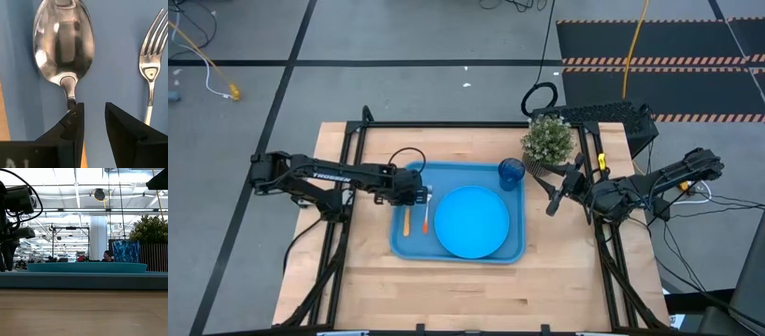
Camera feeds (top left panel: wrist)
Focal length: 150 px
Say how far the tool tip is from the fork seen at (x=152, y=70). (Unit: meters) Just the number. 0.069
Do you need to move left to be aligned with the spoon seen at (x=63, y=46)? yes
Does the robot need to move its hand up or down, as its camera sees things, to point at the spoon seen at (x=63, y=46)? up
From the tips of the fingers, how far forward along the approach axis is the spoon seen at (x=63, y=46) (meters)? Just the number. 0.016
